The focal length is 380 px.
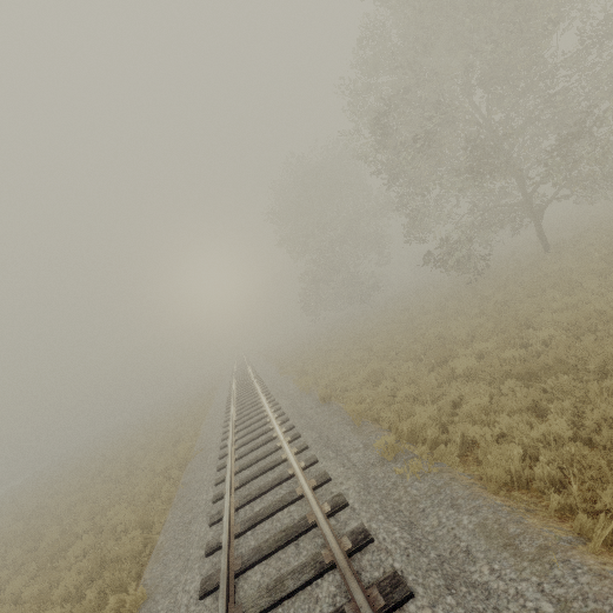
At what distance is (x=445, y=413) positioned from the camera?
816cm

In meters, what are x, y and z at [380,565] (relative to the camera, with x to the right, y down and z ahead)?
(0.86, 3.01, 4.38)

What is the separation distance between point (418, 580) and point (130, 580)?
6.66 metres

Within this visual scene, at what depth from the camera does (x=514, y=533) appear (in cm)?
412

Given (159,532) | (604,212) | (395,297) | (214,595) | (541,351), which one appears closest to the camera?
(214,595)

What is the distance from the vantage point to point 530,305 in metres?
12.6

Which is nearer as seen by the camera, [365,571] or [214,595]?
[365,571]

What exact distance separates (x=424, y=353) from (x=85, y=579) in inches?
464

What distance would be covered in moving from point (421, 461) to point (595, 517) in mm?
2576

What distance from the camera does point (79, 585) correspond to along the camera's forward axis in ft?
28.2

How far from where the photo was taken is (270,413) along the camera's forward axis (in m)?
13.4

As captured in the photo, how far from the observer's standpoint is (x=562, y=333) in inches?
357

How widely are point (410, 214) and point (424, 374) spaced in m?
13.3

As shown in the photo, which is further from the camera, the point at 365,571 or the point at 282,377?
the point at 282,377

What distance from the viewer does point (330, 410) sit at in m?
11.8

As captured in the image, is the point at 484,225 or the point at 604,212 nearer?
the point at 484,225

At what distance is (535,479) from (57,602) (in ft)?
32.6

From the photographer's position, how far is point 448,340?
13948mm

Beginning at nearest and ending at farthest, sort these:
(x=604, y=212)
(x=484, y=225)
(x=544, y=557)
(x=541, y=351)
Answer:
(x=544, y=557)
(x=541, y=351)
(x=484, y=225)
(x=604, y=212)

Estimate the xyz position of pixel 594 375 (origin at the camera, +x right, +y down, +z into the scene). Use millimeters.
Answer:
(5214, 1260, 6823)

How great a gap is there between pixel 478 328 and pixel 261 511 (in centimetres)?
931
